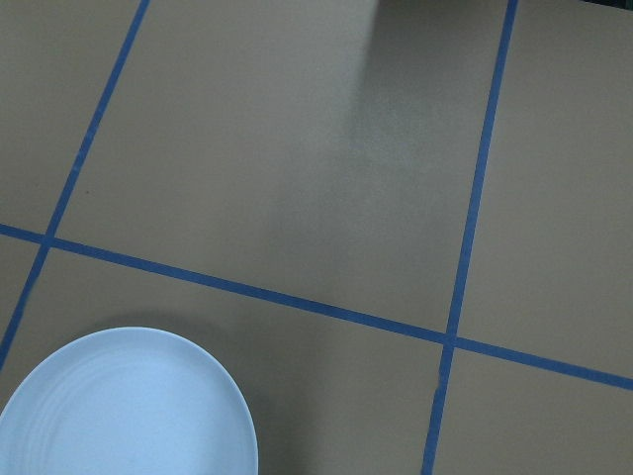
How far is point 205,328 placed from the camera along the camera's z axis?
433 millimetres

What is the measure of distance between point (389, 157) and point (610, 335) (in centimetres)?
27.0

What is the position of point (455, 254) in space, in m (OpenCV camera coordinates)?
(0.135, 0.018, 0.447)

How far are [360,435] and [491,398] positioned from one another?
0.405ft

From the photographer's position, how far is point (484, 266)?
44.5cm

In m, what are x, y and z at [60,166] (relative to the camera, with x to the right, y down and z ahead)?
(-0.265, -0.071, 0.471)

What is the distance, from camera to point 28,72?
1.629ft

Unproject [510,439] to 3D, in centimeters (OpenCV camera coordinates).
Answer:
(17.2, 18.2, 40.7)

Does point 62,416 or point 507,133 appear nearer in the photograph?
point 62,416

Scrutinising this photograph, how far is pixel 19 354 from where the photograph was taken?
42.7 centimetres

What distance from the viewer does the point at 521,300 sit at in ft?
1.43

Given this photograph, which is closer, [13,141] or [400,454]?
[400,454]

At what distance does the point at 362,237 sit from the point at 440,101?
17.3 centimetres

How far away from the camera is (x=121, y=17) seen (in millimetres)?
512

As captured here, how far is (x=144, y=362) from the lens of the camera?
41.9 centimetres

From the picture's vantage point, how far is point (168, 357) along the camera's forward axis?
1.364 feet

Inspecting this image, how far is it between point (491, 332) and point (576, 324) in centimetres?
8.1

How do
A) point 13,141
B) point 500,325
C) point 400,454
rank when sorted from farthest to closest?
point 13,141 > point 500,325 > point 400,454

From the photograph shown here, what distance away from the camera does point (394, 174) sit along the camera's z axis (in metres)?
0.47

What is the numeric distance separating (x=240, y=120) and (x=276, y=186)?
8.3 cm

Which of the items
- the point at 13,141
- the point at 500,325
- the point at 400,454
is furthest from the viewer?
the point at 13,141

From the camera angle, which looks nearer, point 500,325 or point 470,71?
point 500,325

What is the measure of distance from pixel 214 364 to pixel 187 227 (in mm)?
139
